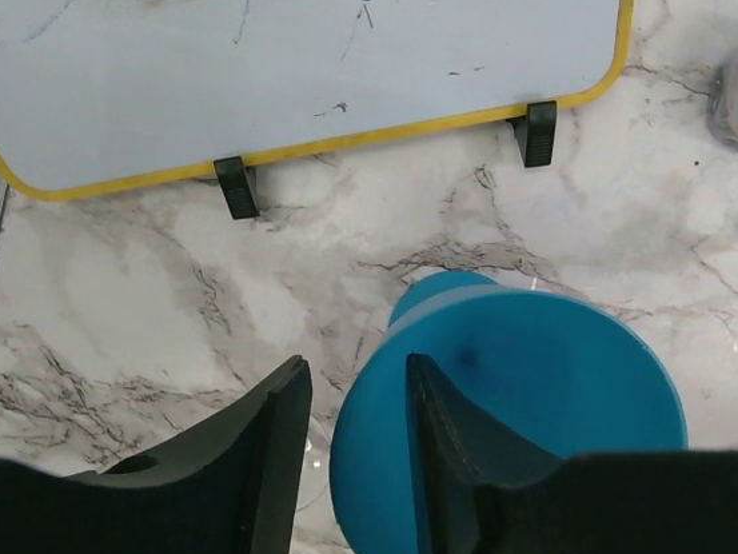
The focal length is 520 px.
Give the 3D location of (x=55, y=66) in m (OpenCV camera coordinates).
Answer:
(-0.134, -0.090, 0.229)

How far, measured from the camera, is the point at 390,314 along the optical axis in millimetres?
285

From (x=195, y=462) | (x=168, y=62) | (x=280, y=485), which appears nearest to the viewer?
(x=195, y=462)

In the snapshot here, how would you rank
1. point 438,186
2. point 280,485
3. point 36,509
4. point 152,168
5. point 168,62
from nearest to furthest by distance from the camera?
point 36,509 < point 280,485 < point 168,62 < point 152,168 < point 438,186

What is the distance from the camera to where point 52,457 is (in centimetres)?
30.7

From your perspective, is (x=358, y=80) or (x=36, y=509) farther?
(x=358, y=80)

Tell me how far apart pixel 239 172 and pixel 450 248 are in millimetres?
114

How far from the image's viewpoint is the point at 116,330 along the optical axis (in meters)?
0.298

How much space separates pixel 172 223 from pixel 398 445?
0.211m

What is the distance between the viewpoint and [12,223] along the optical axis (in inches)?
11.75

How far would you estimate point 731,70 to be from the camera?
0.806 ft

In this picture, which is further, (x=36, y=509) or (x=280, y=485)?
(x=280, y=485)

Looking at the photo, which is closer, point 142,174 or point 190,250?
point 142,174

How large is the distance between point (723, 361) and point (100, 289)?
345 millimetres

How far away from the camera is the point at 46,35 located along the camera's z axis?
0.222m

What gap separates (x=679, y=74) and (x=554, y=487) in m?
0.294

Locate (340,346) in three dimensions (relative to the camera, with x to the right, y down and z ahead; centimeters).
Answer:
(-1.5, 3.8, 28.8)

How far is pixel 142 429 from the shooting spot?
0.301 metres

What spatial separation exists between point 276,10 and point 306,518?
0.856 feet

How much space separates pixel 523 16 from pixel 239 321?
0.204 metres

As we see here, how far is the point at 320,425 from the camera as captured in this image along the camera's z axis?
292mm

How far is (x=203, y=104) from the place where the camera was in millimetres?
241

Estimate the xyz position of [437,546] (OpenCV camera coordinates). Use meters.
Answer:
(0.012, 0.047, 0.089)
